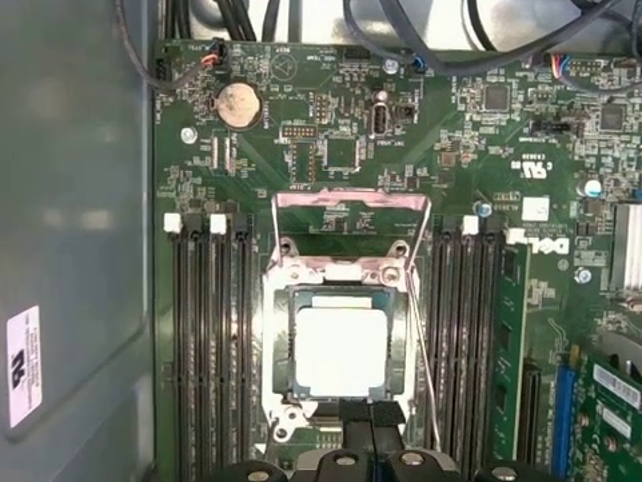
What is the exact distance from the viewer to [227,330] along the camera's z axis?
261 millimetres

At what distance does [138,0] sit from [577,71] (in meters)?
0.207

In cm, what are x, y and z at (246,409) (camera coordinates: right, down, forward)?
(-3.7, 8.4, 26.9)

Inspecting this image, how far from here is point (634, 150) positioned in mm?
254

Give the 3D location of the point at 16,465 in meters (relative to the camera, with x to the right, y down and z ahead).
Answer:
(-0.084, 0.062, 0.150)

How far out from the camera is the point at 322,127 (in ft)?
0.826

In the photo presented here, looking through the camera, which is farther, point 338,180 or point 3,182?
point 338,180

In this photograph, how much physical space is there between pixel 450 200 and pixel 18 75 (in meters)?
0.187

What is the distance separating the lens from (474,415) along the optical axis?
270 millimetres

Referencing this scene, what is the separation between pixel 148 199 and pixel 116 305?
5.5 centimetres

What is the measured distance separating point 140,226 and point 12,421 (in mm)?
114

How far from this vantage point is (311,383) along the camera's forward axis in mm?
261

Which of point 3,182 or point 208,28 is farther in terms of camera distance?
point 208,28

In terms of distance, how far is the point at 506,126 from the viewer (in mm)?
252

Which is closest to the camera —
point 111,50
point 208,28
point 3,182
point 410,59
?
point 3,182

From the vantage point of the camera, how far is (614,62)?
0.814ft

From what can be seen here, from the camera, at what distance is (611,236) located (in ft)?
0.851

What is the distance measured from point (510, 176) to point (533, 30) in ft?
0.254

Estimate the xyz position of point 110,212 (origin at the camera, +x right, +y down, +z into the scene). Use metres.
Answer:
(-0.083, -0.011, 0.209)

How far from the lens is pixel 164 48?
24.6 cm

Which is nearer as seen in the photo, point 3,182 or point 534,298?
point 3,182

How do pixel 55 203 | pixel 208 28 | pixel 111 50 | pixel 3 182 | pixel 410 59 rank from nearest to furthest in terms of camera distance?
1. pixel 3 182
2. pixel 55 203
3. pixel 111 50
4. pixel 410 59
5. pixel 208 28

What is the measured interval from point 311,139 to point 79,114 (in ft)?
0.353
